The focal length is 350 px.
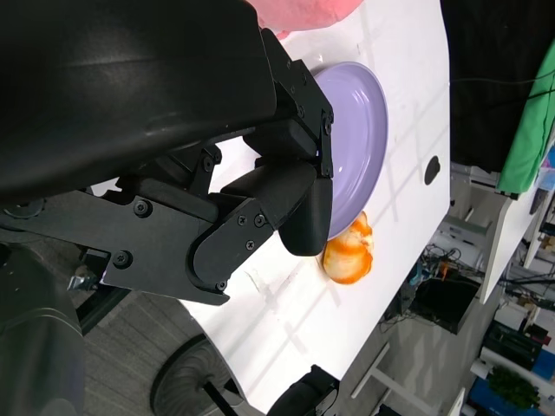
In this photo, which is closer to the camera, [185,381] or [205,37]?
[205,37]

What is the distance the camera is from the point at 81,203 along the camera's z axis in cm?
7.4

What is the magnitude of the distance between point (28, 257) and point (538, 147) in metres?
1.135

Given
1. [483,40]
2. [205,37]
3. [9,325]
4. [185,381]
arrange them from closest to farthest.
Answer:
[205,37] → [9,325] → [483,40] → [185,381]

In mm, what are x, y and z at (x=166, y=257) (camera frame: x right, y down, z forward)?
(-30, 13, 88)

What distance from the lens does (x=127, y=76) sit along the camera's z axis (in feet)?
0.199

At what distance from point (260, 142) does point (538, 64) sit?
0.898 meters

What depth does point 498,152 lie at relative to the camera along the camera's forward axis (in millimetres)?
968

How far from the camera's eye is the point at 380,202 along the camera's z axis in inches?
22.64

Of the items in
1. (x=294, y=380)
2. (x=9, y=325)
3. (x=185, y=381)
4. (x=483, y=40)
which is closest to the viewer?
(x=9, y=325)

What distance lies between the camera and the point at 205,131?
0.244 ft

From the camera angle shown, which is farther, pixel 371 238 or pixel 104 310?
pixel 104 310

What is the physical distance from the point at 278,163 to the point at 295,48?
0.822ft

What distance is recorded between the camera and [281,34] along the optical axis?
311 mm

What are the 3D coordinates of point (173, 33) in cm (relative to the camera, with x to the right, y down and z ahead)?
(-2.1, -3.4, 6.7)

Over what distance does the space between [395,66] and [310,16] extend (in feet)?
0.862

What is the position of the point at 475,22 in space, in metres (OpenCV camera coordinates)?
(0.417, -0.399, 0.733)

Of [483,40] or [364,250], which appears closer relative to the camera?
[364,250]

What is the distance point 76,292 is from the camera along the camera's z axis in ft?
2.865

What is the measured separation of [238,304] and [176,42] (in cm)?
34.9

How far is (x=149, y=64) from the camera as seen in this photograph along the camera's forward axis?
0.208 feet

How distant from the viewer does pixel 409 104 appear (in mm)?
542

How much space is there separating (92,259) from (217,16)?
0.063 meters
